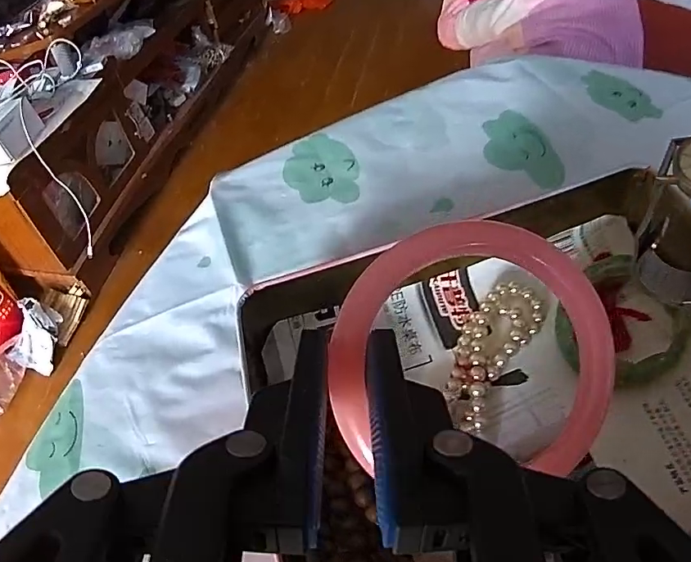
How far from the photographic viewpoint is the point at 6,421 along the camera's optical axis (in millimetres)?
904

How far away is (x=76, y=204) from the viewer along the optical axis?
3.317ft

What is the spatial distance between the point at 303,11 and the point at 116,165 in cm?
134.0

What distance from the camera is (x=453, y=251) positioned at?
5.11 inches

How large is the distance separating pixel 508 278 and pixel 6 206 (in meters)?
1.013

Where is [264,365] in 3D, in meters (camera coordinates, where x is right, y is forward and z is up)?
(-0.035, 0.214, -0.037)

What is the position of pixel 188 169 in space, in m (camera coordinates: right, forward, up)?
(-0.449, 1.365, 0.311)

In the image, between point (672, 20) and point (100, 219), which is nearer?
point (672, 20)

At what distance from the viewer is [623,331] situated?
196 millimetres

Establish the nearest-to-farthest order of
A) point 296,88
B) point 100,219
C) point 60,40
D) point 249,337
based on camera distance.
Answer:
point 249,337 → point 60,40 → point 100,219 → point 296,88

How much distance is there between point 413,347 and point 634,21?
0.474 m

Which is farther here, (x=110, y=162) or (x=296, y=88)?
(x=296, y=88)

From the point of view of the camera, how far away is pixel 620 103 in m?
0.289

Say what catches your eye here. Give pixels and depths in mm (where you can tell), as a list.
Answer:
- wood floor (354,43): 1744 mm
- pink round bangle (591,305)

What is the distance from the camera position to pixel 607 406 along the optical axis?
0.398 ft

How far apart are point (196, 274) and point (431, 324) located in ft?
0.402

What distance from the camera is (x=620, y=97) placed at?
292mm

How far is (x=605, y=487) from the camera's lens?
66 mm
